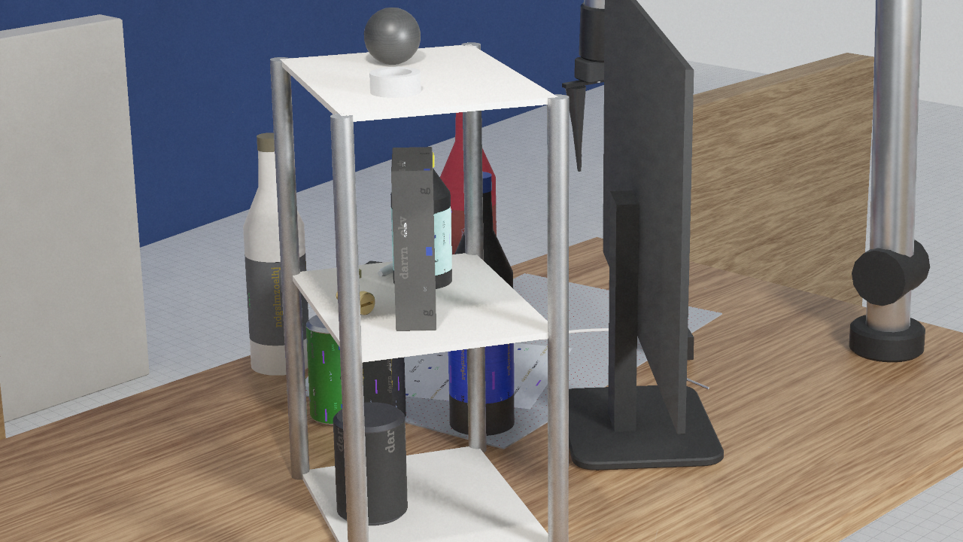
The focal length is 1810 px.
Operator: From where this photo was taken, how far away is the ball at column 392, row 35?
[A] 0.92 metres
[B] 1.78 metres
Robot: [B] 1.78 metres
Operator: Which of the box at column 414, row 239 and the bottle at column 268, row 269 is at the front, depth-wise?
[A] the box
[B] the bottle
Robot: [A] the box
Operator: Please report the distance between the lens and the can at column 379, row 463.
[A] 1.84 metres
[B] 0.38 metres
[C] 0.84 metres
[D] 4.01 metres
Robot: [A] 1.84 metres
